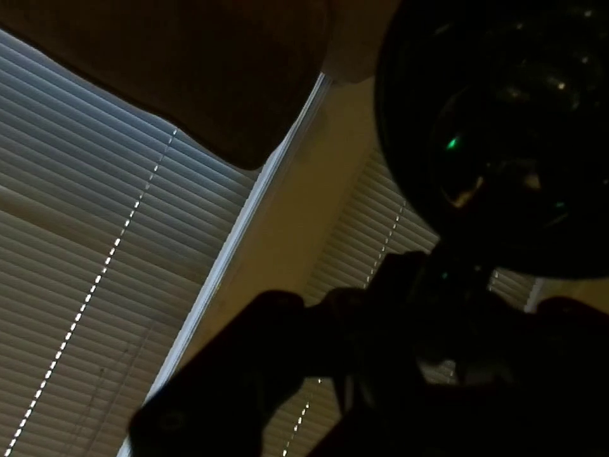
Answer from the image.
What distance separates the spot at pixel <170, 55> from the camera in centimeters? about 51.4 centimetres
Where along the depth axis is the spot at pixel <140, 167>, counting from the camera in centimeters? about 90.9 centimetres
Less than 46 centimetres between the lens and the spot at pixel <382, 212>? no
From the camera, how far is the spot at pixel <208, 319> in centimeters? about 97.4 centimetres
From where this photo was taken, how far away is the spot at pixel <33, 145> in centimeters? about 85.1 centimetres
